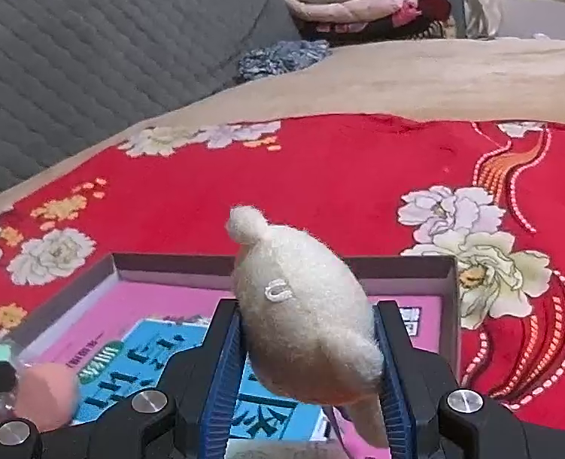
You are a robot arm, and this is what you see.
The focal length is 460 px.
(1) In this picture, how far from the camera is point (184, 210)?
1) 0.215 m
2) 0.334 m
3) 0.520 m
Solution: 3) 0.520 m
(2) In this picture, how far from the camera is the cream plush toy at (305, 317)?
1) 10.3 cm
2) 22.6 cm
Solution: 1) 10.3 cm
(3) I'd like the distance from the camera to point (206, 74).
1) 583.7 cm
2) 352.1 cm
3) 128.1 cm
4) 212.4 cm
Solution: 3) 128.1 cm
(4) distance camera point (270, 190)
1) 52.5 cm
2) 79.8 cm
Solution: 1) 52.5 cm
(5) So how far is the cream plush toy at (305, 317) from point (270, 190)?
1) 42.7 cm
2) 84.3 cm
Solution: 1) 42.7 cm
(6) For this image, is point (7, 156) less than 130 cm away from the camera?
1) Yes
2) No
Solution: 1) Yes
